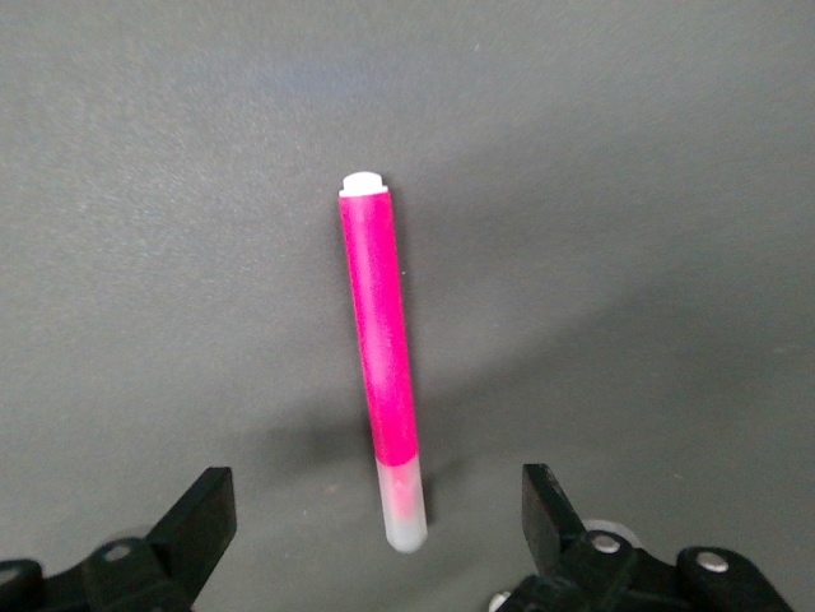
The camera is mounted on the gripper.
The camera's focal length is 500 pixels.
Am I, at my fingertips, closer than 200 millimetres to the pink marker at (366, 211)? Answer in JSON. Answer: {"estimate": true}
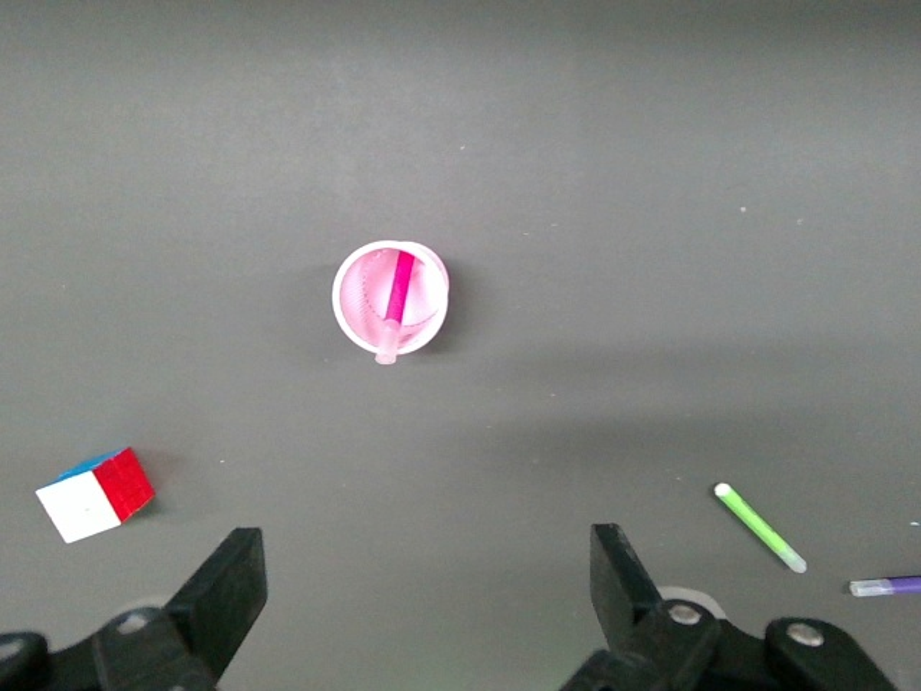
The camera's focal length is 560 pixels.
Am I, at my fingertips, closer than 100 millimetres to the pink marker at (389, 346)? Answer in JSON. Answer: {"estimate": false}
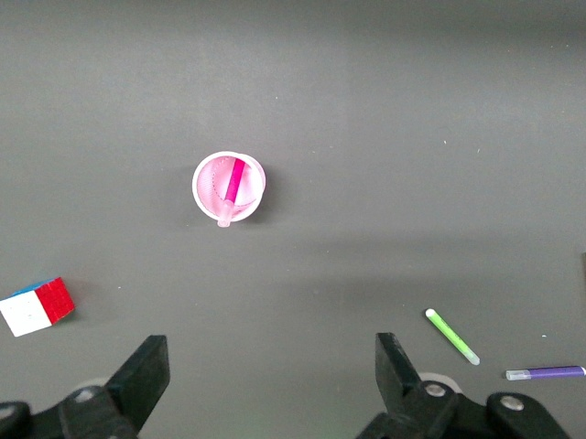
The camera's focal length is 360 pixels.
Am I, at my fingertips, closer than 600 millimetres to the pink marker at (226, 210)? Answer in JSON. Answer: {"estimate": true}
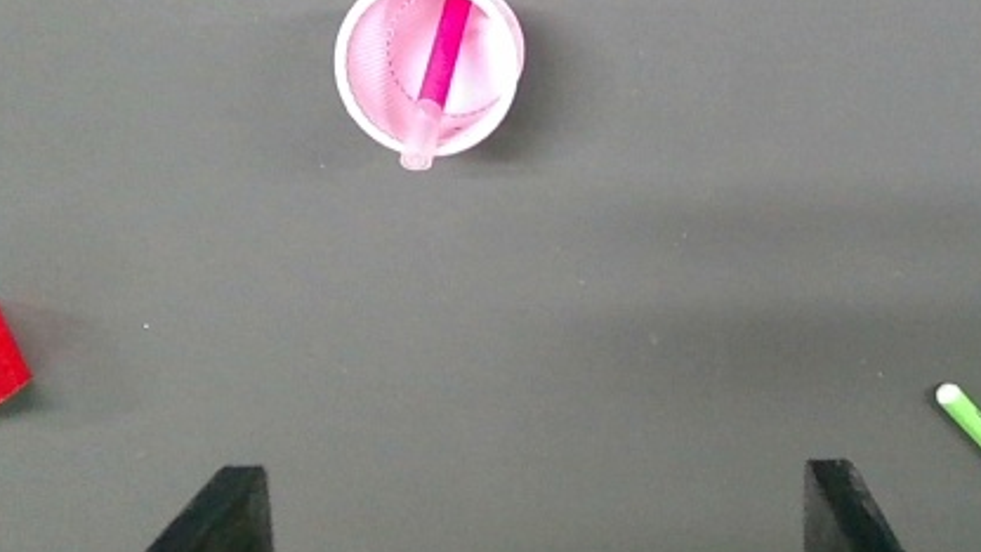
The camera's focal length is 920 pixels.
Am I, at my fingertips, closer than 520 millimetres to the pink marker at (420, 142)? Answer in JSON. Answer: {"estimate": true}
